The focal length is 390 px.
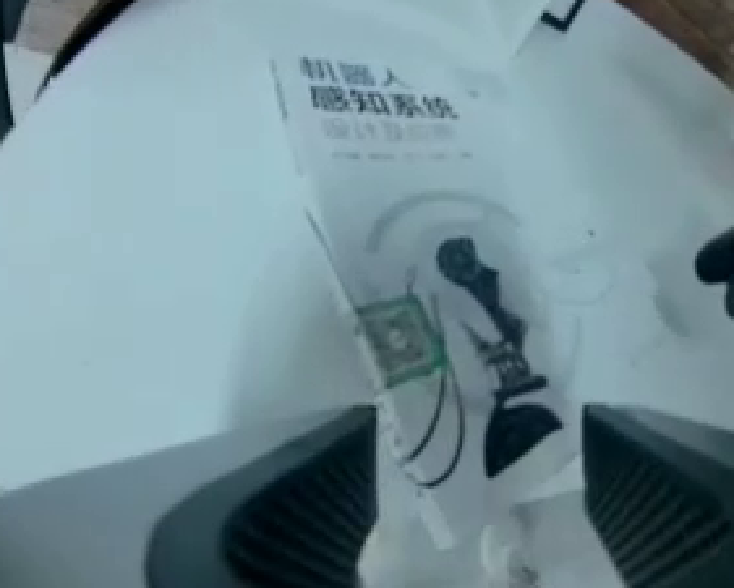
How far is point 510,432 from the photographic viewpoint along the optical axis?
136 millimetres

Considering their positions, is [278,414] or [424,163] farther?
[424,163]

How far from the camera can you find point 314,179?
16.7 centimetres

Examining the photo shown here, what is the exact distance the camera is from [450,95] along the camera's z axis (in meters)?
0.232

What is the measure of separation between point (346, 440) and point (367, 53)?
0.766 ft

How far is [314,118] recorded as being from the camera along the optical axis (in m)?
0.185

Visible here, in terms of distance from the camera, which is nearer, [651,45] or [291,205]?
[291,205]

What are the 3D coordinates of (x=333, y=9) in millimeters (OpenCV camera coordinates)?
(-36, -208, 251)

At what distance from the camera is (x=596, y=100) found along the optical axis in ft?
1.173

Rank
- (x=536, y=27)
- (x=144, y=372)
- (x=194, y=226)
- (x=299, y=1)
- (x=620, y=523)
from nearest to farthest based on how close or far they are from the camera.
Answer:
(x=620, y=523) < (x=144, y=372) < (x=194, y=226) < (x=299, y=1) < (x=536, y=27)

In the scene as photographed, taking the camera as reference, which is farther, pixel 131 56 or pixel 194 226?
pixel 131 56

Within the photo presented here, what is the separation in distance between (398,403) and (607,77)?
0.549 m

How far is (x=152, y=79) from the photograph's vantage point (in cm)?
17.3

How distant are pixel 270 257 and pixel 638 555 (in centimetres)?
13.8

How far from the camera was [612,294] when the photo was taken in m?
0.185

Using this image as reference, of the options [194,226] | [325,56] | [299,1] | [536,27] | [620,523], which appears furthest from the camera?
[536,27]

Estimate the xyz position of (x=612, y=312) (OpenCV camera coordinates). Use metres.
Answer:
(0.126, 0.014, 0.180)

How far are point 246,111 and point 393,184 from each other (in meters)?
0.079

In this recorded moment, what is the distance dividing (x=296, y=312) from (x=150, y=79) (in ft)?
0.460

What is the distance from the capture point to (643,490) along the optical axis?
2.37 inches

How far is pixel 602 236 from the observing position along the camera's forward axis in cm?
20.7

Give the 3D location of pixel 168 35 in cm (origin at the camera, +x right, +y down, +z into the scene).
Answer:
(-12.0, -13.7, 19.1)

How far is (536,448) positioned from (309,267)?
0.107m
